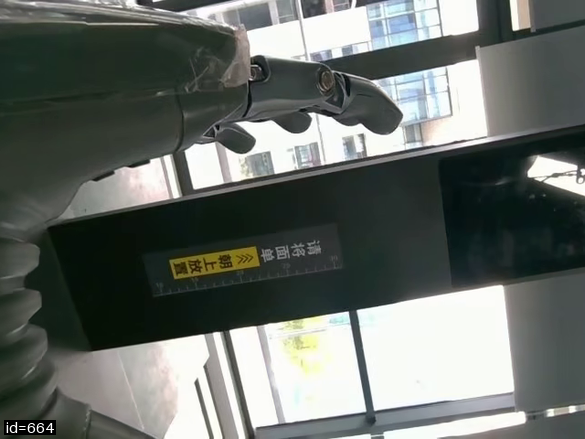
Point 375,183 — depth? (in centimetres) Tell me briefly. Around 33.7 centimeters.
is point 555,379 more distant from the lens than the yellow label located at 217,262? yes
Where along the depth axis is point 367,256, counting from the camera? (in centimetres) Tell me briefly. Close to 34.9 centimeters.
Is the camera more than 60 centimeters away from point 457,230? no
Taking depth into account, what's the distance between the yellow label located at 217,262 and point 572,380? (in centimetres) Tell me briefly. About 221.5 centimeters, straight-line.
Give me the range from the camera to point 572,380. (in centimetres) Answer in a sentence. Point 572,380 sits about 186.8 centimeters away.
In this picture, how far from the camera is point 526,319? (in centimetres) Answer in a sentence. It's about 184.1 centimeters away.
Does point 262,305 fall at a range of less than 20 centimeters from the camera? no
